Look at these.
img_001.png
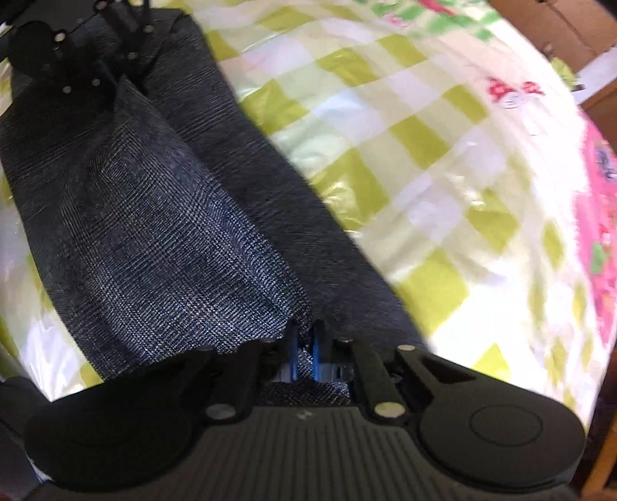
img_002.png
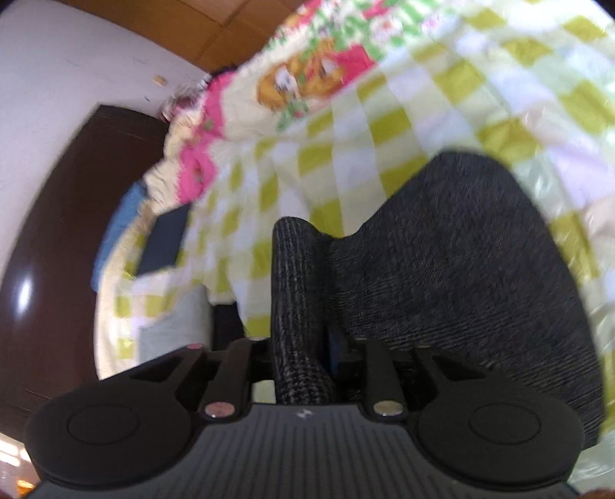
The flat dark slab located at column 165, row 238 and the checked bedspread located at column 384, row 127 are 62 cm apart.
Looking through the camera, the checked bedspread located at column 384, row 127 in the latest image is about 29 cm away.
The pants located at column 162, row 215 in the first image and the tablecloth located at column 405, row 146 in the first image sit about 19 cm from each other.
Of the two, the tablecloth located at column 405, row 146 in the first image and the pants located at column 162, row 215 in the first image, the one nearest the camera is the pants.
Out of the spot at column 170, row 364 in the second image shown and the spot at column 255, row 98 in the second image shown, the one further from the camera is the spot at column 255, row 98 in the second image shown.
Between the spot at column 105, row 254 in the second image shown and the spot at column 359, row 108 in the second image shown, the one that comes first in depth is the spot at column 359, row 108 in the second image shown.
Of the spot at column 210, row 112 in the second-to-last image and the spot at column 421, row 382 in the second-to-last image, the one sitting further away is the spot at column 210, row 112 in the second-to-last image.
